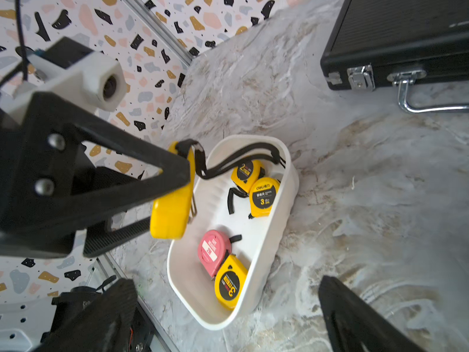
<question>tool tip to the yellow tape measure at (168,220), distance please
[A] 69mm [B] 48mm [C] 33mm</question>
<answer>B</answer>
